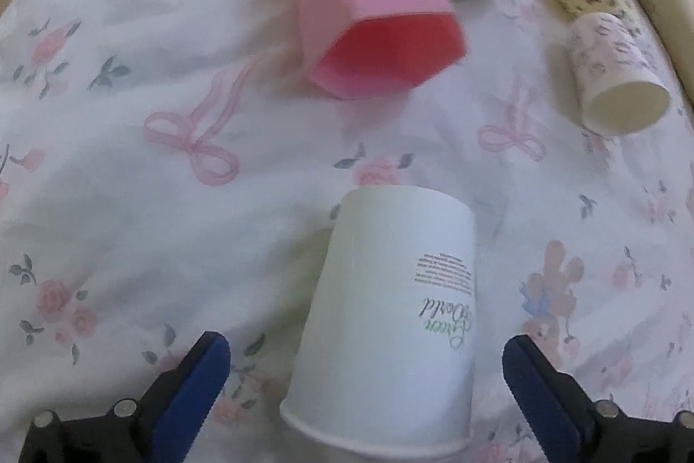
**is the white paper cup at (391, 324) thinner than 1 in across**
No.

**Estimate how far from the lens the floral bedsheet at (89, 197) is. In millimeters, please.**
107

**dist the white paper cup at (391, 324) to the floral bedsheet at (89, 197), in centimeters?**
13.2

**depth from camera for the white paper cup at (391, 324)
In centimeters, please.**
9.3

